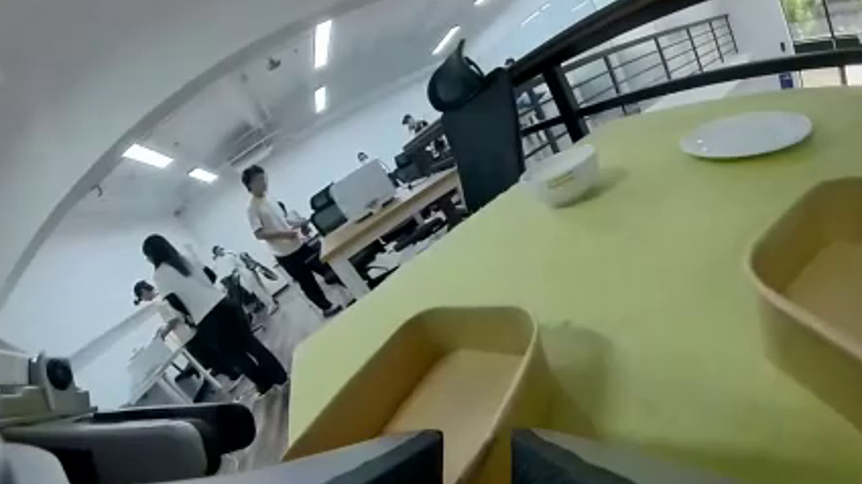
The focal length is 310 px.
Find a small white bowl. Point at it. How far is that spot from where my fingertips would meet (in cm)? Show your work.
Where the fingertips would meet: pixel (457, 421), depth ≈ 10.7 cm
Small white bowl: pixel (562, 177), depth ≈ 32.1 cm
Forward = object depth − fingertip depth = 32.1 − 10.7 = 21.4 cm
Right of the fingertips ≈ 10.1 cm
Down from the fingertips ≈ -16.2 cm
Total distance = √(forward² + right² + down²) = √(21.4² + 10.1² + (-16.2)²) = 28.7 cm
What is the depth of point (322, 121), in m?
4.587
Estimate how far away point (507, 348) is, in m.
0.187
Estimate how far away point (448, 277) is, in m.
0.358
